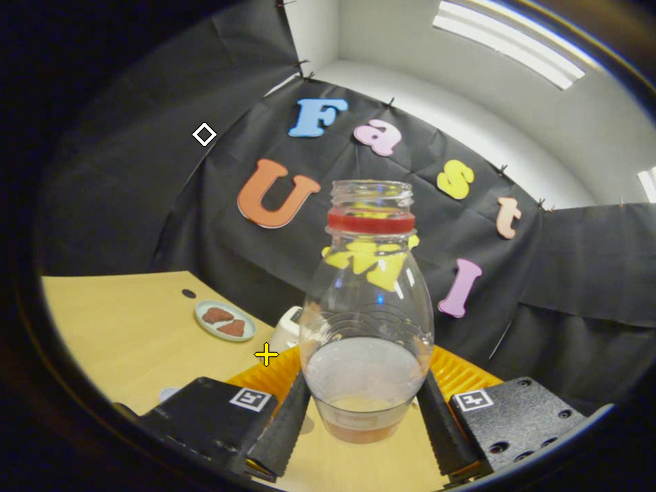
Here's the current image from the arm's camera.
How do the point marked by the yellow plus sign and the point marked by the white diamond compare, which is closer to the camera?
The point marked by the yellow plus sign
